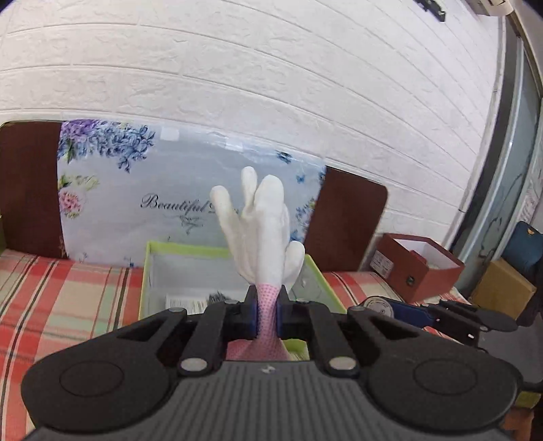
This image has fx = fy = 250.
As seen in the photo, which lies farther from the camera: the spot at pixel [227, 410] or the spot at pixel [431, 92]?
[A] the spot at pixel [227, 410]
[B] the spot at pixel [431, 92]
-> B
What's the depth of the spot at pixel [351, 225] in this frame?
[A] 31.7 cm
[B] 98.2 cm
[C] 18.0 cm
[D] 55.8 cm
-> D
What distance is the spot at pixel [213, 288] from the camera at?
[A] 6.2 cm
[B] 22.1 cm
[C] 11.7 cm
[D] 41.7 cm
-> D
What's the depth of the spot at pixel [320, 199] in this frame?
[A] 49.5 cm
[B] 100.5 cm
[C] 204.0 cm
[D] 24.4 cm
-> A
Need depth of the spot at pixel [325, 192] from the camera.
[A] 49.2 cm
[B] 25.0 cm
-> A
